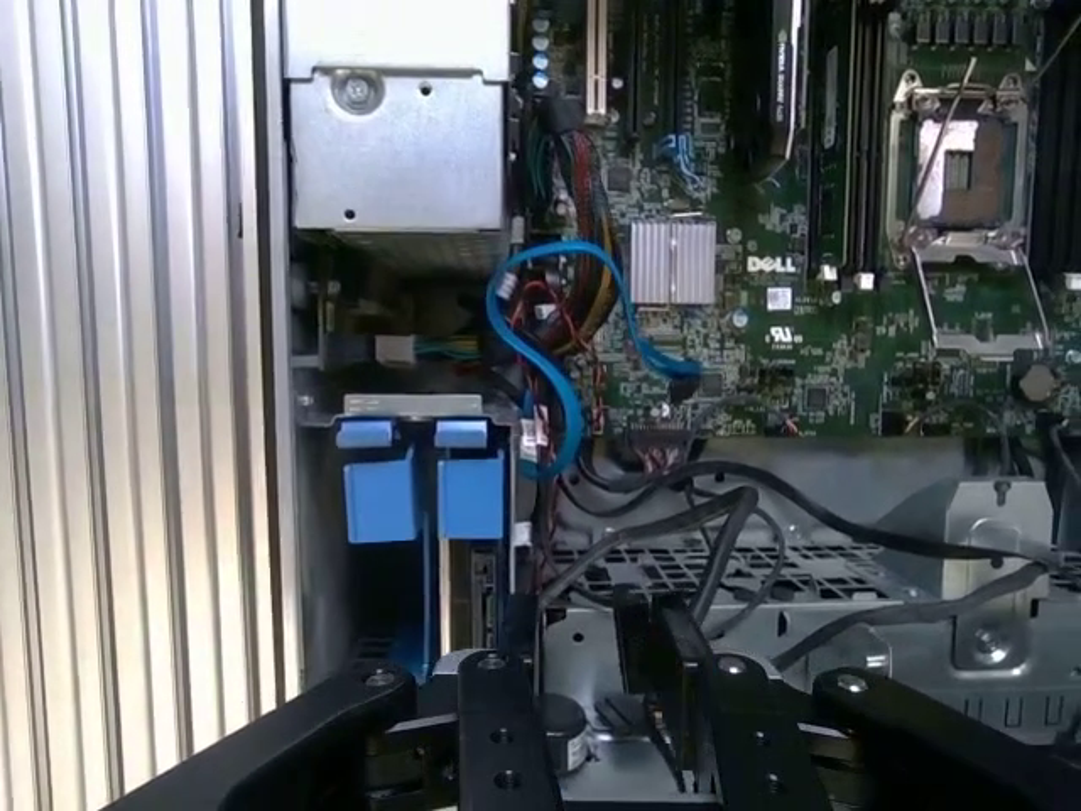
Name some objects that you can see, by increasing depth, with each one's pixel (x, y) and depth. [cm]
1. black cable: [939, 610]; 25.7 cm
2. black cable: [720, 629]; 28.6 cm
3. black cable: [495, 381]; 30.7 cm
4. green motherboard: [821, 321]; 35.8 cm
5. black cable: [684, 521]; 35.9 cm
6. corrugated metal panel: [137, 580]; 36.5 cm
7. black cable: [1022, 465]; 37.7 cm

